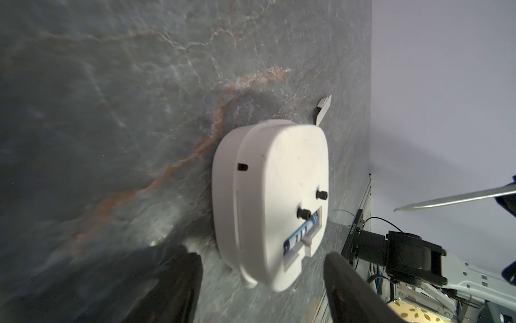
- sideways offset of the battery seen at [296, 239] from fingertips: Right: 22 mm
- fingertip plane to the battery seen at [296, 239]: 17 mm
